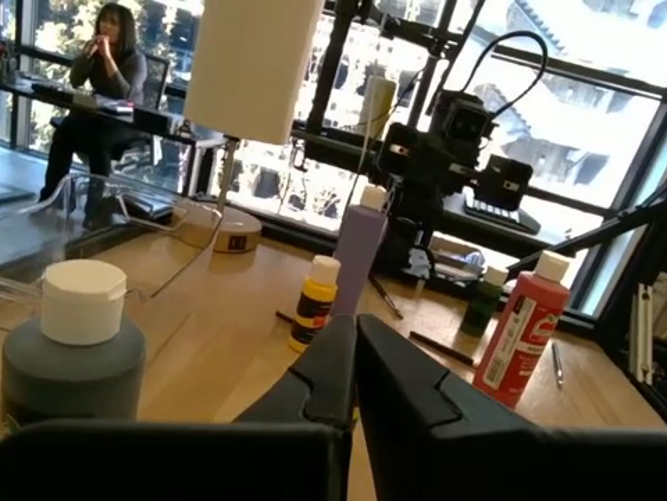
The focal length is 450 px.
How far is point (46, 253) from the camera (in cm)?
49.3
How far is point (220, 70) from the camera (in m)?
0.590
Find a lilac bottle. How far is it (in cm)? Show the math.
Pixel: (363, 228)
Edges: (336, 245), (375, 255)
Apparent size = √((375 − 336)² + (255 − 245)²) = 40 px
Physical size ≈ 4.8 cm
Depth = focal length × physical size / apparent size = 450 × 4.8 / 40 = 54.0 cm
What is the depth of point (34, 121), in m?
3.490
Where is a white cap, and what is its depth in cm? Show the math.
Pixel: (85, 283)
Edges: (80, 343), (86, 259)
Apparent size = √((86 − 80)² + (343 − 259)²) = 84 px
Physical size ≈ 3.4 cm
Depth = focal length × physical size / apparent size = 450 × 3.4 / 84 = 18.2 cm
